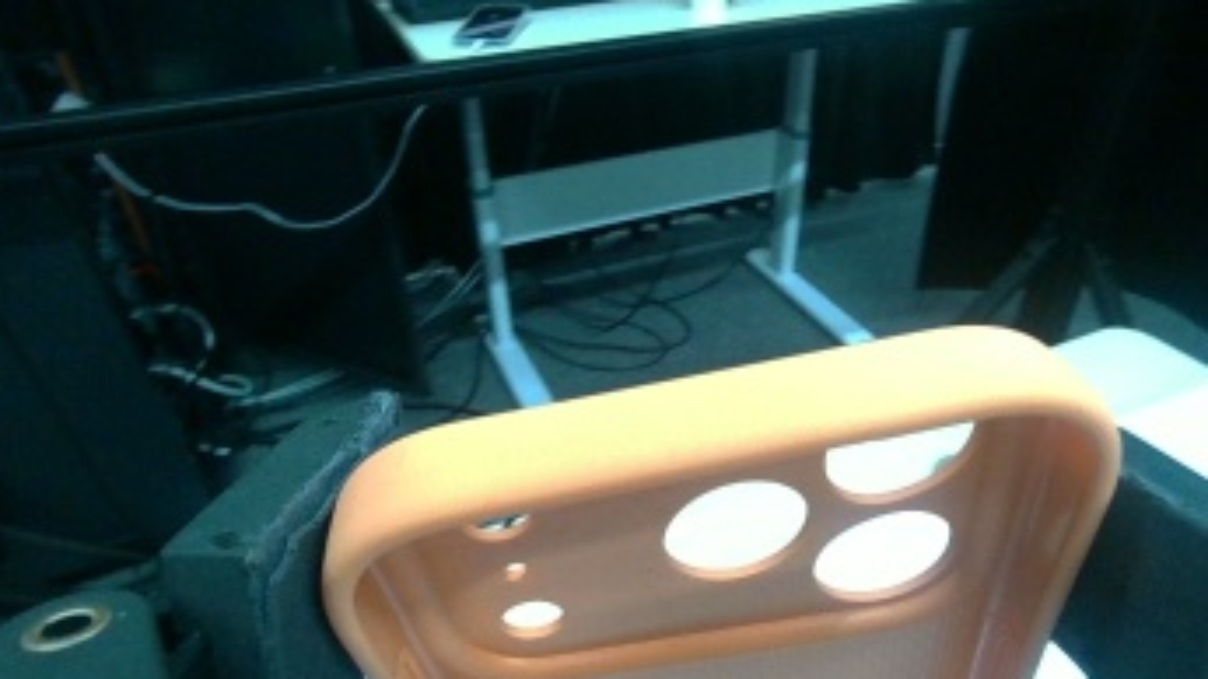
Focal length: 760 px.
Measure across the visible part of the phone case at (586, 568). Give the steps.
Physical size ≈ 7.2 cm
Endpoints: (323, 568), (1076, 568)
Size in the image = 1076 - 323 = 753 px
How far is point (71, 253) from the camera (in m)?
0.959
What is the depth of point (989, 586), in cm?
8.4
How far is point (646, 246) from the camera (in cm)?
212.7
